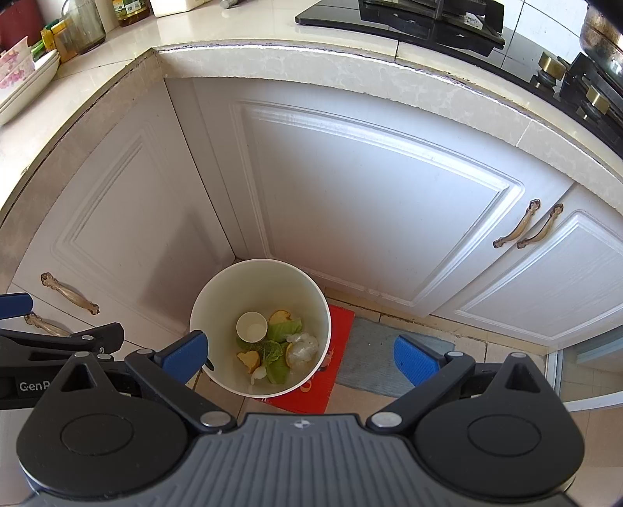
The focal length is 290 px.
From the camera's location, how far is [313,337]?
2.149 feet

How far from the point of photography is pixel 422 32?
233 mm

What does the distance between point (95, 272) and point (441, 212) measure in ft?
1.866

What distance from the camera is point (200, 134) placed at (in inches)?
18.41

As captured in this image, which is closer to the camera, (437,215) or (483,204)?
(483,204)

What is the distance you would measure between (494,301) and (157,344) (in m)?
0.854

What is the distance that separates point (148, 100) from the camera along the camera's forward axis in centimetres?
35.1

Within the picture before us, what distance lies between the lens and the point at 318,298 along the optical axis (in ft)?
1.654

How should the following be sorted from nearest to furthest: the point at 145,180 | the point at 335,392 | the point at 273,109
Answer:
the point at 273,109
the point at 145,180
the point at 335,392

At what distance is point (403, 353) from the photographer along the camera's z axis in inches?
4.90

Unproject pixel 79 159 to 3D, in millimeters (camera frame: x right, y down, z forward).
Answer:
(-241, -118, 229)

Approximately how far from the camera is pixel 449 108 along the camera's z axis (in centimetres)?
23.8

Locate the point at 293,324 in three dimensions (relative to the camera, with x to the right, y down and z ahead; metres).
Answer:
(-0.021, 0.133, 0.689)

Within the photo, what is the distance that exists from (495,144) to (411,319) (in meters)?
0.720

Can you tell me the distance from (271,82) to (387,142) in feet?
0.579

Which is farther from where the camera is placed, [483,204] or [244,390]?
[244,390]

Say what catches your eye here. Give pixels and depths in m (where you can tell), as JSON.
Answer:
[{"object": "black stove", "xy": [506, 39]}, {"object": "grey mat", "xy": [373, 362], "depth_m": 0.897}, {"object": "red mat", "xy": [334, 351]}]

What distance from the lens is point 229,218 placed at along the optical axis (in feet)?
2.375
